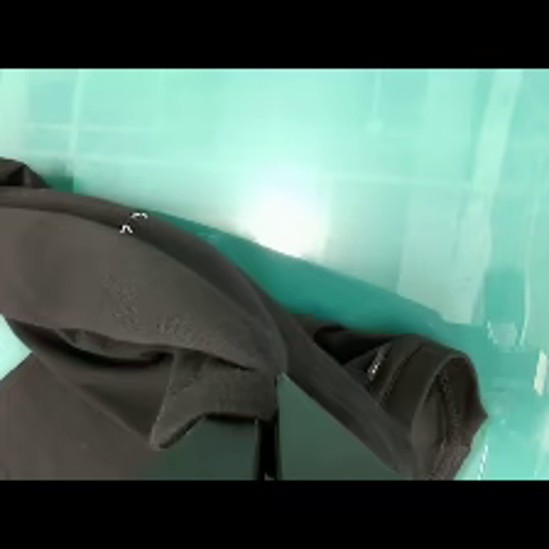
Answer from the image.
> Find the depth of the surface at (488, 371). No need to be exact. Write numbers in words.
Thirty centimetres.
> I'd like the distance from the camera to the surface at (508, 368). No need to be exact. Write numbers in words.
Thirty centimetres.
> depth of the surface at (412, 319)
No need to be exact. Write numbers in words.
Thirty-one centimetres.
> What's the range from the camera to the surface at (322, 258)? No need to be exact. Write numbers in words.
Thirty-three centimetres.
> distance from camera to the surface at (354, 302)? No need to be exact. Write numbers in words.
Thirty-two centimetres.
